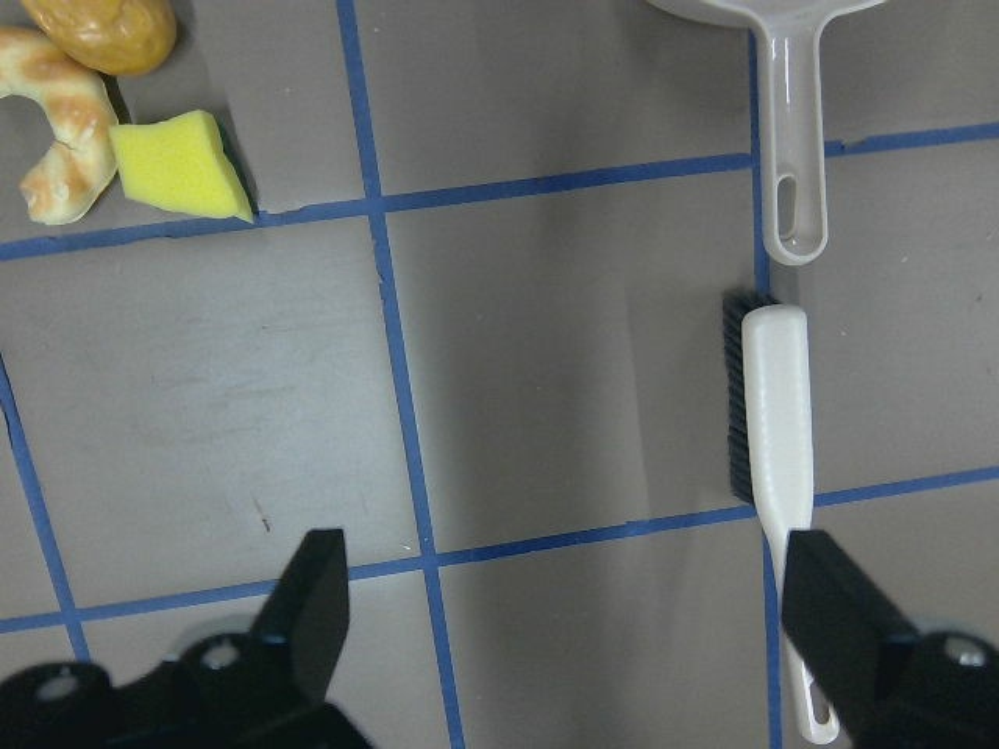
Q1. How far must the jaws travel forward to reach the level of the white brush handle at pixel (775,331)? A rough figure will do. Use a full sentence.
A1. The axial distance from the jaws to the white brush handle at pixel (775,331) is 11 in.

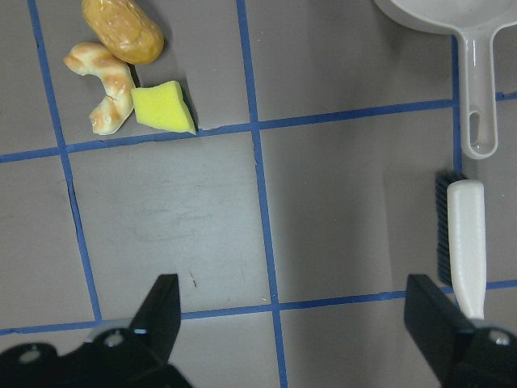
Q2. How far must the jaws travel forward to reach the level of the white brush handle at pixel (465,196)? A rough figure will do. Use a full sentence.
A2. The axial distance from the jaws to the white brush handle at pixel (465,196) is 10 in.

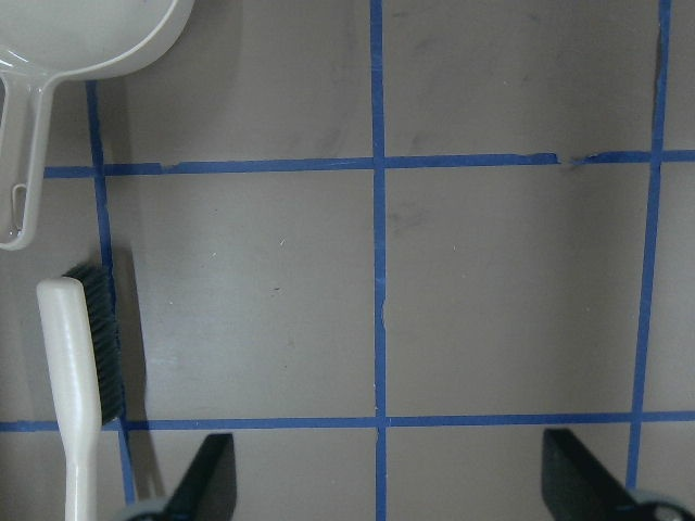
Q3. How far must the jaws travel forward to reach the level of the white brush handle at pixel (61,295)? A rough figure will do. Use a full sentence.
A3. The axial distance from the jaws to the white brush handle at pixel (61,295) is 9 in.

